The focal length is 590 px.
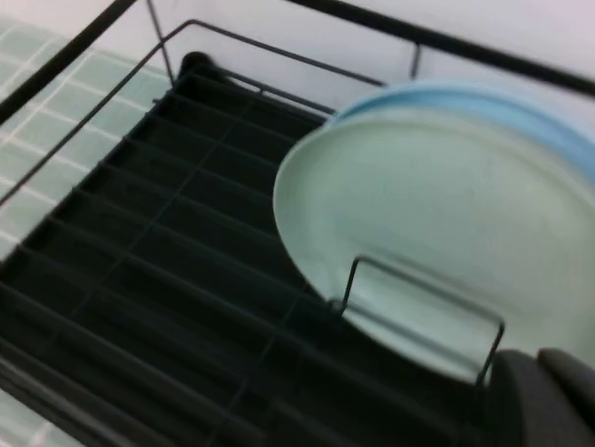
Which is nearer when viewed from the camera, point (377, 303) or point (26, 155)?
point (377, 303)

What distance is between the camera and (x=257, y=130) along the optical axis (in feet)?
1.643

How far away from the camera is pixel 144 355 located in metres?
0.390

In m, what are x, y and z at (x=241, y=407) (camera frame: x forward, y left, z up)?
(0.368, 0.035, -0.115)

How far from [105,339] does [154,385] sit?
1.92 inches

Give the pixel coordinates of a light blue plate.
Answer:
[503,110]

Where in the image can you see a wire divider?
[420, 299]

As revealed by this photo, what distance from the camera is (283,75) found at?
20.04 inches

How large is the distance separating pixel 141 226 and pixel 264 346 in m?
0.138

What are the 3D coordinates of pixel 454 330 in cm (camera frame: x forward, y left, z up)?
(35.4, -9.3, -6.4)

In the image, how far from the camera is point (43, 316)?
40.9 cm

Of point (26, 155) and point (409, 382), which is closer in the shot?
point (409, 382)

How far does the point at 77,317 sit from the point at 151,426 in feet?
0.316

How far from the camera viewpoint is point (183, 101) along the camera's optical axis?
1.720 ft

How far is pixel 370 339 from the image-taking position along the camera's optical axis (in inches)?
15.48

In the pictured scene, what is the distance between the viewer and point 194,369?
38.4cm

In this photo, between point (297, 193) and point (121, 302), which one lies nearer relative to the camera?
point (297, 193)

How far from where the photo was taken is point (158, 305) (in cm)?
41.1

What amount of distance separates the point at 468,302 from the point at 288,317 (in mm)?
123
